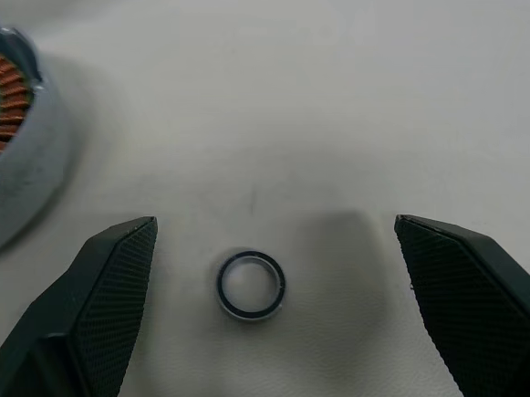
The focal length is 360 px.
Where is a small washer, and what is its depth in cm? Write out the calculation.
Position in the image: (251, 256)
Opposite edges: (216, 286), (285, 286)
Size in the image = 285 − 216 = 69 px
Actual size ≈ 1.9 cm
Distance = focal length × actual size / size in the image = 360 × 1.9 / 69 = 9.9 cm
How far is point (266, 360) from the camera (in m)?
0.090
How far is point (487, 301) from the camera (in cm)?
6.5
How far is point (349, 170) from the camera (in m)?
0.116
